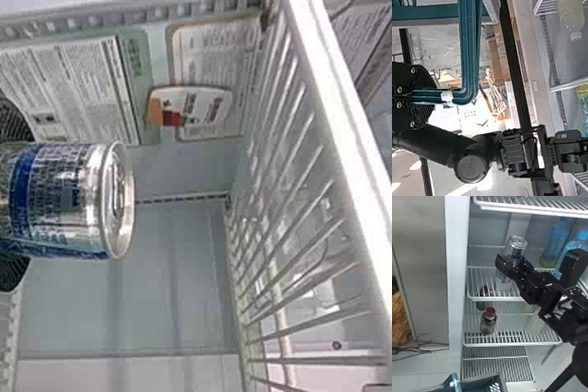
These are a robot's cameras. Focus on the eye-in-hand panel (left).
[request] Check: the spot at (149, 144) nearer than 52 centimeters to camera? True or false?
[reply] true
[request] What is the Euclidean distance between the pale blue-grey fridge wall located at (144, 311) and the silver can located at (69, 196)? In centimetres, please. A rough figure will do.
[reply] roughly 34 centimeters
[request] Say how far the spot at (206, 89) is from the spot at (187, 226). In centimetres, please. A rough figure will do.
[reply] roughly 25 centimeters
[request] How far is the pale blue-grey fridge wall located at (144, 311) from where the picture was taken? In centimetres, please. A rough figure will do.
[reply] roughly 45 centimeters
[request] How much distance lies between the spot at (268, 244) and the spot at (222, 61), point to point? In centimetres, please. A rough figure will do.
[reply] roughly 14 centimeters
